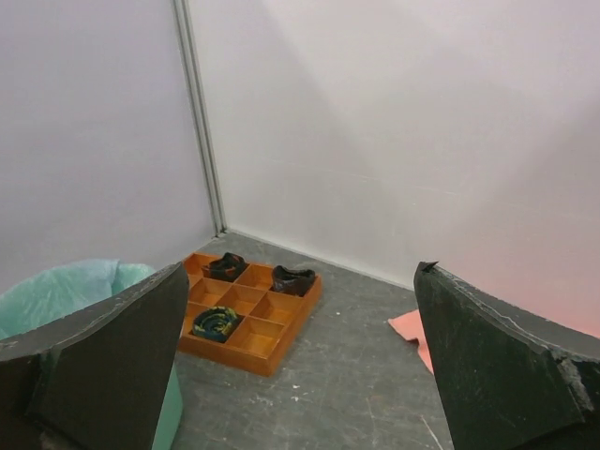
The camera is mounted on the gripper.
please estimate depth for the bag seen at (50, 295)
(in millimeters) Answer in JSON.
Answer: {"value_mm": 555}
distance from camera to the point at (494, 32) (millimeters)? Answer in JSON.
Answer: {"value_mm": 636}
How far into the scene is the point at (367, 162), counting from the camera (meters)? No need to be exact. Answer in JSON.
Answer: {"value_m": 0.87}
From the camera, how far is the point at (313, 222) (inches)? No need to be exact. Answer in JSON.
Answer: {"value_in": 41}
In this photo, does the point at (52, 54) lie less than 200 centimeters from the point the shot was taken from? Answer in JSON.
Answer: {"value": true}
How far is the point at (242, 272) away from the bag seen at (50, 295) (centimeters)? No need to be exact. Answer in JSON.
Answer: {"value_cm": 43}
